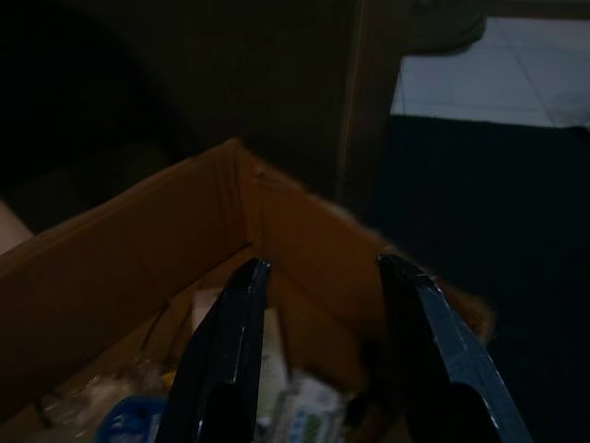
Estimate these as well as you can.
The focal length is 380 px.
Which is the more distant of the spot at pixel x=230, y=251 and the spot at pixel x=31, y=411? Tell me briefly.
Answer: The spot at pixel x=230, y=251 sits farther back.
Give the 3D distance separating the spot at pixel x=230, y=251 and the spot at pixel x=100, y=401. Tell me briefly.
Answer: Just about 20.8 cm.
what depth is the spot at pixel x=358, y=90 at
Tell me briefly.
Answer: It's roughly 45.6 cm from the lens.
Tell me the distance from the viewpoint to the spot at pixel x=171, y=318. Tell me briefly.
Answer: It's about 43.5 cm away.
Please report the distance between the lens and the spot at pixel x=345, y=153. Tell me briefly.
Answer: 52.6 cm from the camera.
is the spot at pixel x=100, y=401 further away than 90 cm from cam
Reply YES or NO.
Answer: NO
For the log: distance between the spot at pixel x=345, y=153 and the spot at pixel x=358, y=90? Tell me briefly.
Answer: Around 9.5 cm, point to point.
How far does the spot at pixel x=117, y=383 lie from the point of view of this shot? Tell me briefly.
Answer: Its depth is about 38.0 cm.
